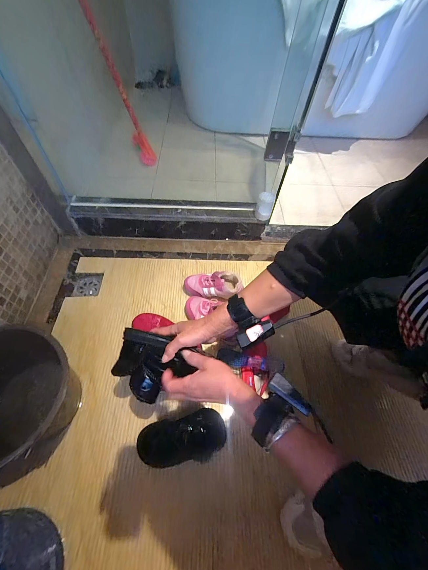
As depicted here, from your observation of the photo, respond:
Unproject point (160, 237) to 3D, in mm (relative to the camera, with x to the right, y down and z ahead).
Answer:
(-218, -193, 962)

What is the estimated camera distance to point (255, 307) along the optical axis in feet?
1.394

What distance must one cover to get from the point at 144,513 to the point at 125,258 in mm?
723

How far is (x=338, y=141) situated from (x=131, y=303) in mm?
1588

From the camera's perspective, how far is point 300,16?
92.2 centimetres

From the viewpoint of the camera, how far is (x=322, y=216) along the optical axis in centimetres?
105.5

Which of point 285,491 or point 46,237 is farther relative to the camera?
point 46,237

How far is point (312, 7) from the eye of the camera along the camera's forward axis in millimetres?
911

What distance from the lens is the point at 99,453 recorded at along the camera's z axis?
571mm

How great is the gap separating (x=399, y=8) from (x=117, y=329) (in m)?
1.565

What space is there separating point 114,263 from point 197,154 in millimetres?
804

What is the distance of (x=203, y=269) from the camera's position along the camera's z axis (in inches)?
34.36

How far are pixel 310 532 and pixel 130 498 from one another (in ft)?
1.280

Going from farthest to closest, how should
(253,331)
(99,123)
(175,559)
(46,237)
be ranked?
1. (99,123)
2. (46,237)
3. (175,559)
4. (253,331)

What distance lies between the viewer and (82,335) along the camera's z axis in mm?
717

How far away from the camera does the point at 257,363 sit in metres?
0.633

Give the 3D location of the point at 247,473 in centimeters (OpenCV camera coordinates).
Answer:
(7.9, 44.3, 55.6)

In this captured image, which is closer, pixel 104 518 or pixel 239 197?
pixel 104 518

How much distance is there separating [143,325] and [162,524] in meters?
0.450

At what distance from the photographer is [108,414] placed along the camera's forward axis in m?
0.614

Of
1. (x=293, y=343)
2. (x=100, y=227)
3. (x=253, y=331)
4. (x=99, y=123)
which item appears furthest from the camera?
(x=99, y=123)

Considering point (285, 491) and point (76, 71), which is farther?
point (76, 71)

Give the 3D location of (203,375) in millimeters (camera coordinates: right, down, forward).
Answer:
(-17, 147, 385)
